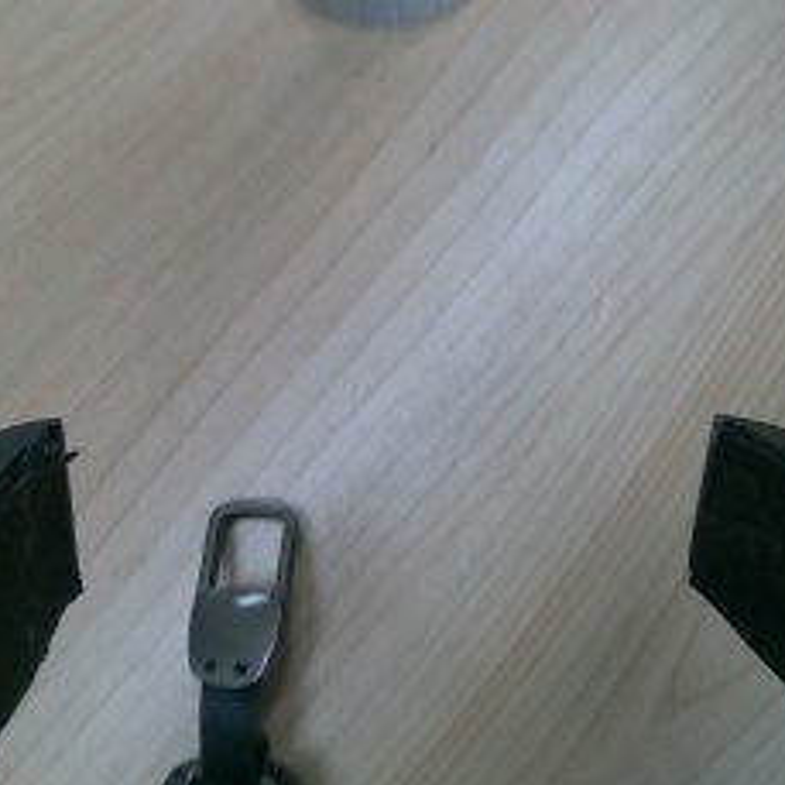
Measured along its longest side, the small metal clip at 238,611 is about 1.7 inches.
